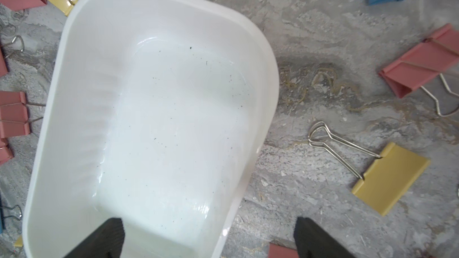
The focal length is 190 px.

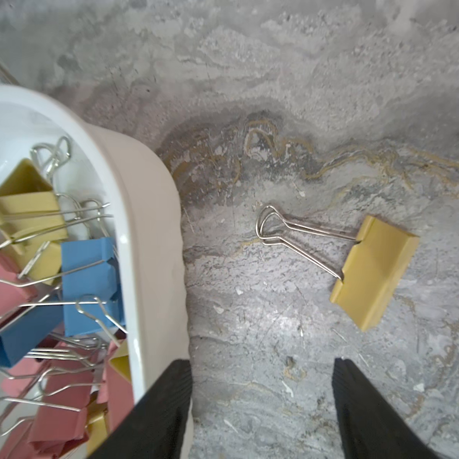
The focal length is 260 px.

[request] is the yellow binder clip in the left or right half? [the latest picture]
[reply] right
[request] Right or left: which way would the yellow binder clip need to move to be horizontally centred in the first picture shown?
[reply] left
